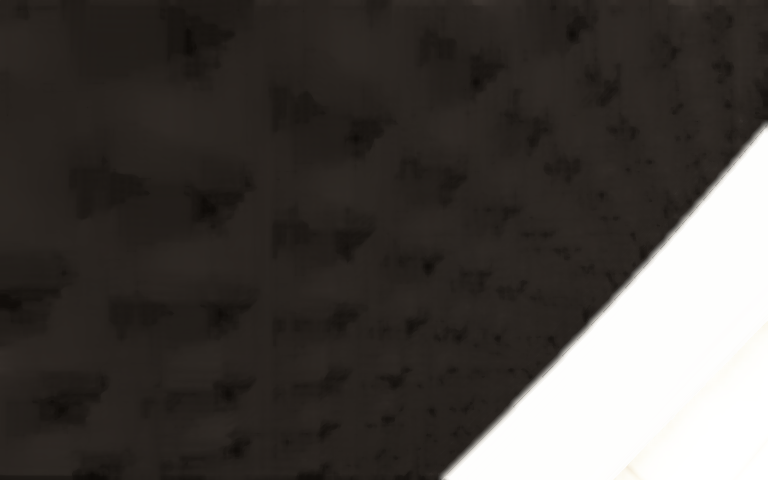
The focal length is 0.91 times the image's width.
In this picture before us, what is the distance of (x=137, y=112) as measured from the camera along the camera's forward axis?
0.108 metres

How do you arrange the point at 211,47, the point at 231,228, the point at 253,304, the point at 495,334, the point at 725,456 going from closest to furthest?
the point at 211,47
the point at 231,228
the point at 253,304
the point at 495,334
the point at 725,456

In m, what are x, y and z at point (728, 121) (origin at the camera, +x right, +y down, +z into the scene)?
(0.187, -0.064, 0.383)

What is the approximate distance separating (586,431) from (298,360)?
0.170 meters

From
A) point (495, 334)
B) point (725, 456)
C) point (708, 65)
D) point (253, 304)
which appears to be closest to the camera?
point (253, 304)

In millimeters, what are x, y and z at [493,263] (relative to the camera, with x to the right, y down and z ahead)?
(42, 9, 270)

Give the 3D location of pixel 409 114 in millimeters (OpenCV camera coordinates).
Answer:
(6, -29, 161)

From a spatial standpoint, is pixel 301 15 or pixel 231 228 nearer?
pixel 301 15

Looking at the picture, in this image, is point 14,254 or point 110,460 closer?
point 14,254

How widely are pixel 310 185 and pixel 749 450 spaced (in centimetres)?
62.3

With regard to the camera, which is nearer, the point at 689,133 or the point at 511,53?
the point at 511,53

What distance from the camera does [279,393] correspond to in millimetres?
213

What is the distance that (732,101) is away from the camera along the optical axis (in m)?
0.360

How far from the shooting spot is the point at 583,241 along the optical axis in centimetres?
34.0

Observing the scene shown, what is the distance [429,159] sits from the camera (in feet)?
0.594

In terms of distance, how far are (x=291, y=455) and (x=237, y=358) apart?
3.54 inches

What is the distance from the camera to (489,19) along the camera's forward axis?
0.516 feet

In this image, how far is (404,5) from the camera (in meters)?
0.134

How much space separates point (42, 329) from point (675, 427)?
62.7 centimetres

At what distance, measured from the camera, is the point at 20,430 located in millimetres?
139

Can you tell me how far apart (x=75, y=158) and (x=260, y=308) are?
74mm

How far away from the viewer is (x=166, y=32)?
10.2cm

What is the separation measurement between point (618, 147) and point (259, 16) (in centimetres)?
20.4
